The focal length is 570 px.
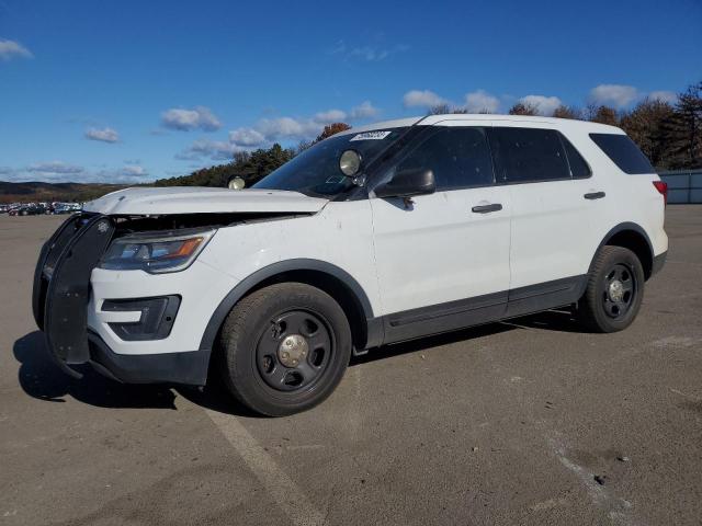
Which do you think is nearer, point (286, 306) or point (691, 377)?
point (286, 306)

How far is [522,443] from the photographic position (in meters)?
3.19

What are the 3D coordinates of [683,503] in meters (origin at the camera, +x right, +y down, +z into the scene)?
(1.49, 1.08, 2.58)

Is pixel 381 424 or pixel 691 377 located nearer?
pixel 381 424

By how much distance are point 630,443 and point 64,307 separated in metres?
3.24

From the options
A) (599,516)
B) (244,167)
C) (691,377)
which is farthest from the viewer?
(244,167)

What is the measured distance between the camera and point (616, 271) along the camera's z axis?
17.1 ft

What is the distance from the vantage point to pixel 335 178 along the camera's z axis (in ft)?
13.4

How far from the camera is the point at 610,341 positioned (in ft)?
16.6

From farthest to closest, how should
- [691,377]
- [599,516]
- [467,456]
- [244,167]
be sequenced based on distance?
[244,167] > [691,377] > [467,456] > [599,516]

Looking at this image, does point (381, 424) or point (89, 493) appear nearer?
point (89, 493)

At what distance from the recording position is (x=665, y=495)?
2.64 meters

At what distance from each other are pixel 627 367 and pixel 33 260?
13259 mm

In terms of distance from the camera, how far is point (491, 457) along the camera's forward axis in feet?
9.96

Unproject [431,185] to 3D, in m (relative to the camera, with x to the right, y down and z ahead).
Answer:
(0.52, -0.50, 3.72)

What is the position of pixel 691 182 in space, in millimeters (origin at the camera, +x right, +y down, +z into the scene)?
(23235, -5500, 39188)

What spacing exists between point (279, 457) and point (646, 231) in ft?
13.3

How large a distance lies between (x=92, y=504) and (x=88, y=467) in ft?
1.33

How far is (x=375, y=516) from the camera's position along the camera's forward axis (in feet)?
8.36

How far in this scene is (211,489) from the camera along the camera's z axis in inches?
110

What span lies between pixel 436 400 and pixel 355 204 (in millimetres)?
1407

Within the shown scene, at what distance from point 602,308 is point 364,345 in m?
2.51

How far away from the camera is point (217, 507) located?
8.65ft
